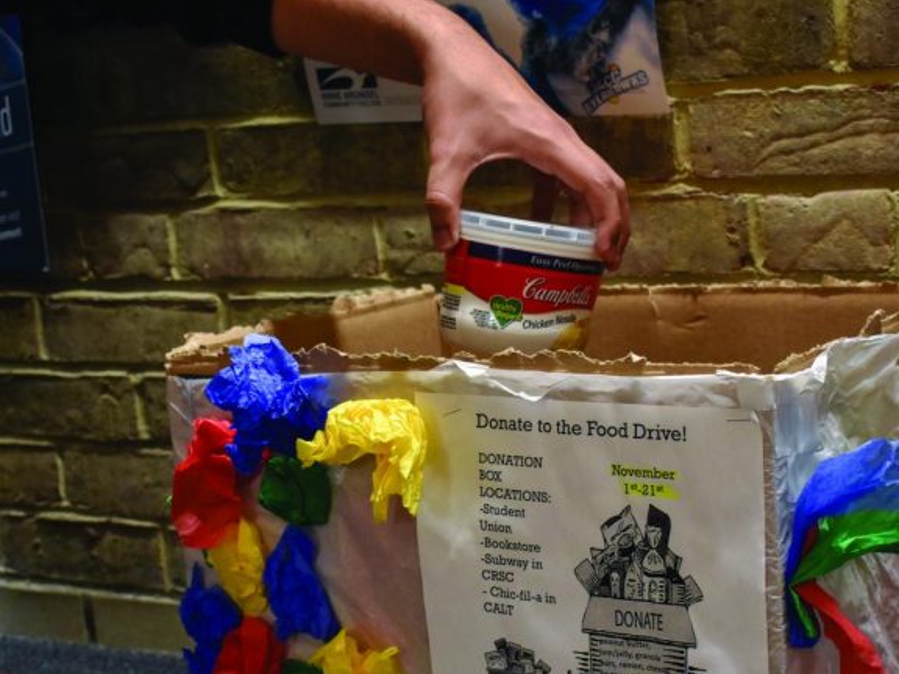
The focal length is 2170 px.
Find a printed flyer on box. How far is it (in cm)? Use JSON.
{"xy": [603, 642], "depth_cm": 123.3}
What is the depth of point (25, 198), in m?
1.761
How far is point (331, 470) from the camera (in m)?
1.300
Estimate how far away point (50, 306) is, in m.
1.800
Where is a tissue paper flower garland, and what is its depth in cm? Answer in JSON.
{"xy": [298, 607], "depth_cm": 132.3}
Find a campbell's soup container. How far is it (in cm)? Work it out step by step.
Position in the image: (518, 286)
Opposite edges: (440, 298), (603, 272)
Span in pixels = √((603 - 440)² + (298 - 272)²) = 165 px
Real span ≈ 9.9 cm
Depth = focal length · real span / span in pixels = 2170 · 9.9 / 165 = 130.2 cm
